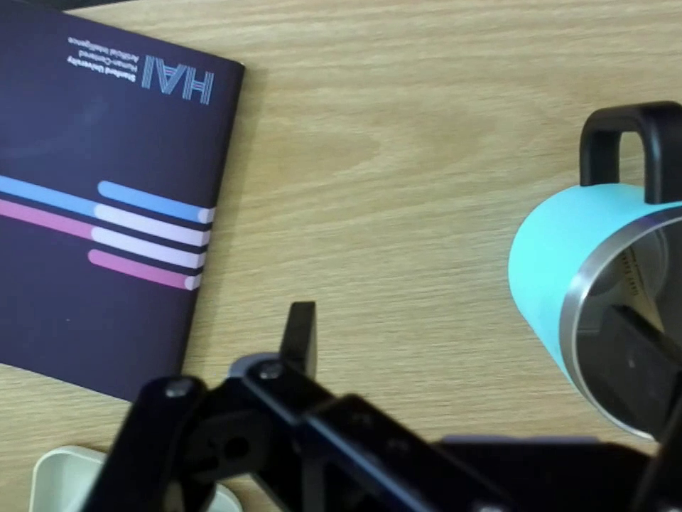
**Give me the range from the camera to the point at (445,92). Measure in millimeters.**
285 millimeters

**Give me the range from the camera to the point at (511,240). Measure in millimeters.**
302 millimeters

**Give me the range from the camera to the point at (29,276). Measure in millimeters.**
324 millimeters

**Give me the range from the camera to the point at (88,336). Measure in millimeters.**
330 millimeters

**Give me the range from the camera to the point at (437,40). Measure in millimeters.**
280 millimeters

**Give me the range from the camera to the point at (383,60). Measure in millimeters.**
285 millimeters

